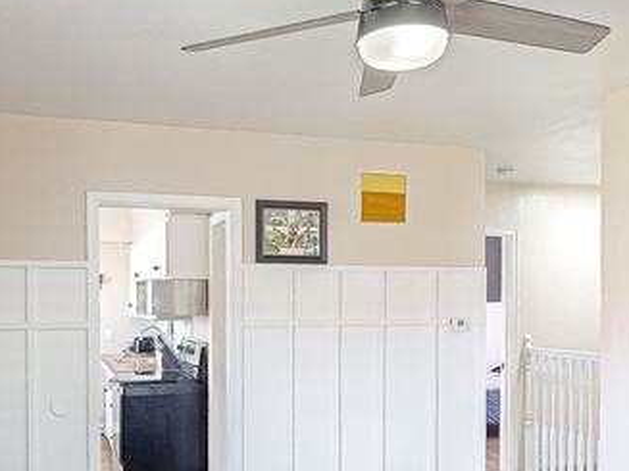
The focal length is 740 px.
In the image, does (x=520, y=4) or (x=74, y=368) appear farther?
(x=74, y=368)

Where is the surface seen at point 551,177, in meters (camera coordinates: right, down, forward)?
(1.86, -0.42, 6.10)

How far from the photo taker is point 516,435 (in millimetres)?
6107

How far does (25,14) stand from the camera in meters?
2.62

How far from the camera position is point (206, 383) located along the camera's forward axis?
5.41 m

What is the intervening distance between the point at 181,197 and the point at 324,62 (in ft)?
4.74

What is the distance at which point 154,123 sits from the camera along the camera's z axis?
421cm

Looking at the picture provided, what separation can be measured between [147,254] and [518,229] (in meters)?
3.24

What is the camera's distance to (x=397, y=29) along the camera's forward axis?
6.19 ft

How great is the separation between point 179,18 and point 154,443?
348 centimetres

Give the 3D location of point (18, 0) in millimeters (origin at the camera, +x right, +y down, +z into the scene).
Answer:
(-1005, -772, 2512)

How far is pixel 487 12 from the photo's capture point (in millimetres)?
2080

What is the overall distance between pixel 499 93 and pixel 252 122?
1336 mm

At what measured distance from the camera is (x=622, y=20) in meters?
2.76

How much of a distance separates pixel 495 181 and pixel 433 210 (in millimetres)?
1718

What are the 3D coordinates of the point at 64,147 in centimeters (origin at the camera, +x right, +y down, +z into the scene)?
(-140, -47, 406)

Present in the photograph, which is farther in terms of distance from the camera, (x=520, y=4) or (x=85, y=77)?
(x=85, y=77)

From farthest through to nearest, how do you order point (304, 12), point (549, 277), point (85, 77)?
point (549, 277) → point (85, 77) → point (304, 12)

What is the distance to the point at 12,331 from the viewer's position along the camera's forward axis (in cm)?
391

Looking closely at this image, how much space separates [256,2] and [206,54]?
1.92 feet

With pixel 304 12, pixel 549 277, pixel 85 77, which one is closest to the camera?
pixel 304 12

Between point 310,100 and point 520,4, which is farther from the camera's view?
point 310,100

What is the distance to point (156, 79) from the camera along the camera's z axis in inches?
133
